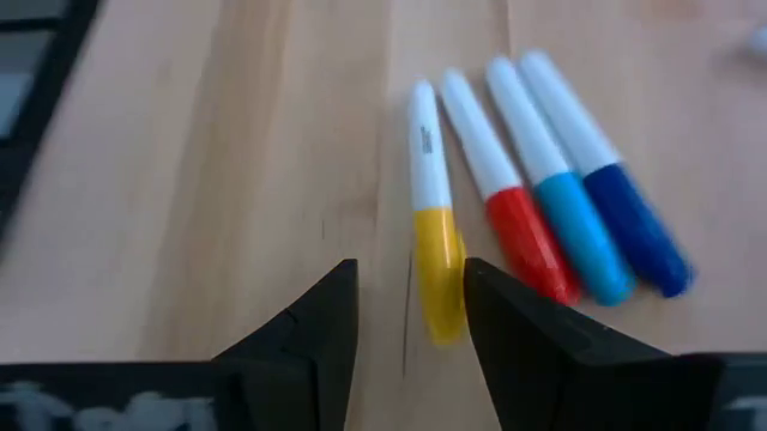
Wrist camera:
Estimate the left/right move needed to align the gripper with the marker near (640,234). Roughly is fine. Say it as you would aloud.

sixty millimetres right

